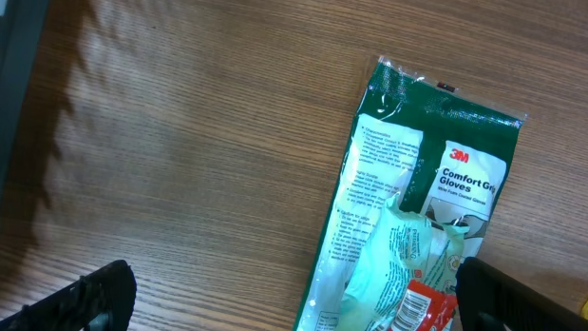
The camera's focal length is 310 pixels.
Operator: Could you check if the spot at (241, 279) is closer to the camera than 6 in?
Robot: no
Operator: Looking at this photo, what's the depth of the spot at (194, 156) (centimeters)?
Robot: 24.5 cm
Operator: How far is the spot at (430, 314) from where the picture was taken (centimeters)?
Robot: 18.9 cm
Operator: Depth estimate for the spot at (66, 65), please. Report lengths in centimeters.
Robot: 23.9 cm
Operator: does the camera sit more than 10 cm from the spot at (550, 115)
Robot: yes
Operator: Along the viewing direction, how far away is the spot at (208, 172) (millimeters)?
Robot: 246 mm
